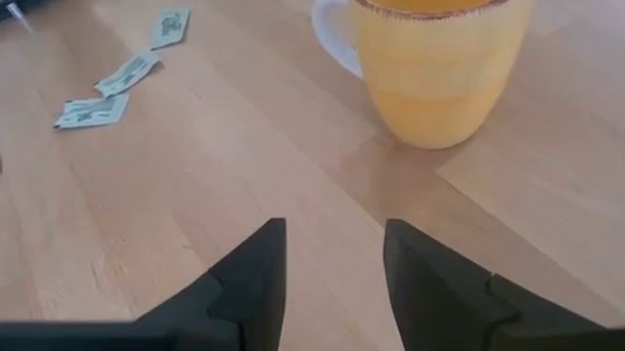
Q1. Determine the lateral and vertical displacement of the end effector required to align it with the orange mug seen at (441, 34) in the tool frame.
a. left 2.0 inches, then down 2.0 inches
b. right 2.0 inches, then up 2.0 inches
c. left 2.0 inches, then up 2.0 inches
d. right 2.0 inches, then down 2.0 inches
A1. b

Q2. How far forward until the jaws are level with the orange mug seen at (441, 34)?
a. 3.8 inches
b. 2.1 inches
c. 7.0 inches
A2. a

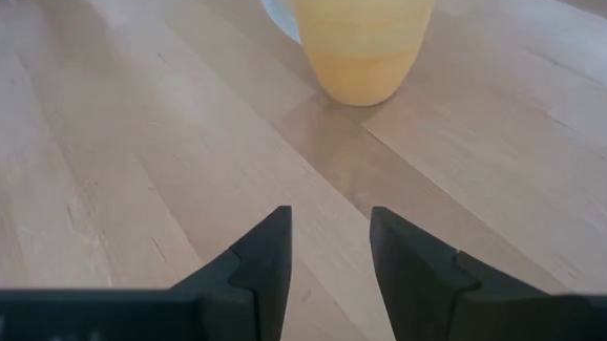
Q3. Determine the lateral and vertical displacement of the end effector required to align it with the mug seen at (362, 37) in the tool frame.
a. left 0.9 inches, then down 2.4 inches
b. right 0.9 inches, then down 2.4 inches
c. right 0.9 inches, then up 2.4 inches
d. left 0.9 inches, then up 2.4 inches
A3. c

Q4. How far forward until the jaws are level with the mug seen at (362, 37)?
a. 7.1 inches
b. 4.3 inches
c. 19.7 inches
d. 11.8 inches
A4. b

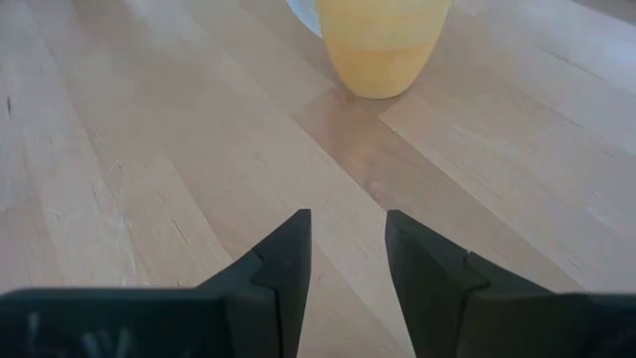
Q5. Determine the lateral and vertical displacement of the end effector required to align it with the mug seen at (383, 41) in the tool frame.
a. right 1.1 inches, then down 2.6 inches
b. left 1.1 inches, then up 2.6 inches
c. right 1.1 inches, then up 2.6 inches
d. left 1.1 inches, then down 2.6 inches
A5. c

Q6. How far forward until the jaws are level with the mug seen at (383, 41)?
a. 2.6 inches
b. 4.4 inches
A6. b

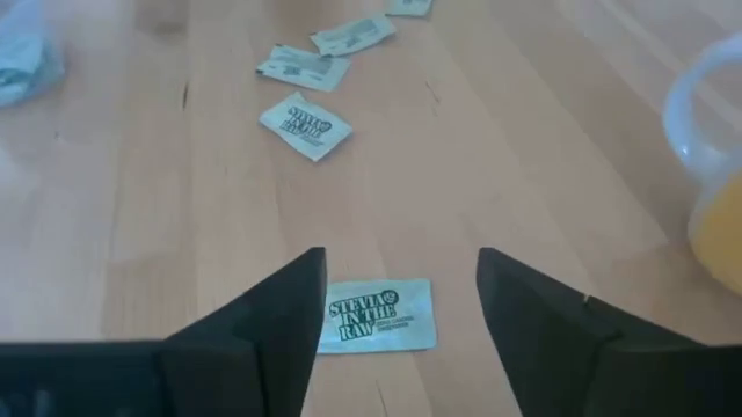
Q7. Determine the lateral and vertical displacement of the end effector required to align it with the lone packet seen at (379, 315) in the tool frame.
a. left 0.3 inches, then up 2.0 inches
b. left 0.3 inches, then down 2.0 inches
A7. b

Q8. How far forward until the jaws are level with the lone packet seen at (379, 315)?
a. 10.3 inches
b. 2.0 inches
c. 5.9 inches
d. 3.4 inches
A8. b

